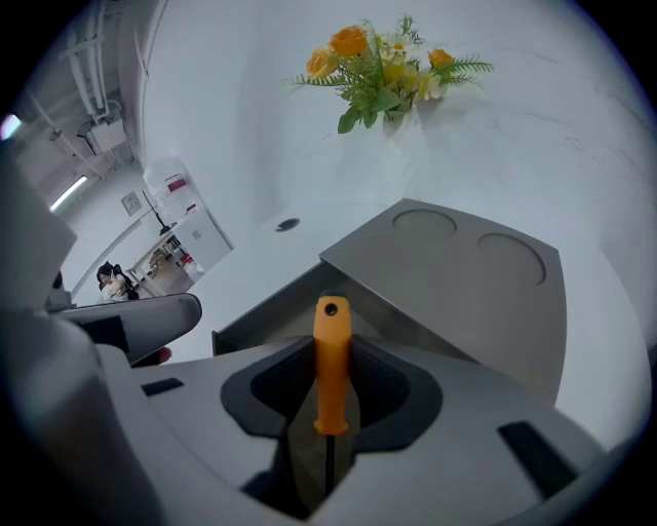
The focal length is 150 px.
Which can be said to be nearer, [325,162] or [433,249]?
[433,249]

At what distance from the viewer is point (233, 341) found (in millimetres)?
156

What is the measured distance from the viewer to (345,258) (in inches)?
6.25

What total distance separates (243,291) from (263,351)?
0.684 ft

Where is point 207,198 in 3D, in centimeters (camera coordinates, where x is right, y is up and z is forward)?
(-82.0, 41.6, 82.9)

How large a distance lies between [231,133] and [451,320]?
70.4 cm

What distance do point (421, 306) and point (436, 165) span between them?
27.2 cm

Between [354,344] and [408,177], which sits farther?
[408,177]

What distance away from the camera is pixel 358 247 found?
0.549 feet

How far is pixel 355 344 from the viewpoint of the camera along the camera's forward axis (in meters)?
0.094

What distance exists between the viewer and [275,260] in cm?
28.7

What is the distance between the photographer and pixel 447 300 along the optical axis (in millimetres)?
97

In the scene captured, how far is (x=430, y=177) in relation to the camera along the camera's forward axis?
24.4 centimetres

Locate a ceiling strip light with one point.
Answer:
[68,191]

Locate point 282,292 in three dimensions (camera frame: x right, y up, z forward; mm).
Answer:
(-53, -34, 163)

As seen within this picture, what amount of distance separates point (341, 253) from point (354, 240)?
0.081 feet

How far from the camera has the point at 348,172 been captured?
324 mm

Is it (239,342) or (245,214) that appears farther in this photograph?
(245,214)
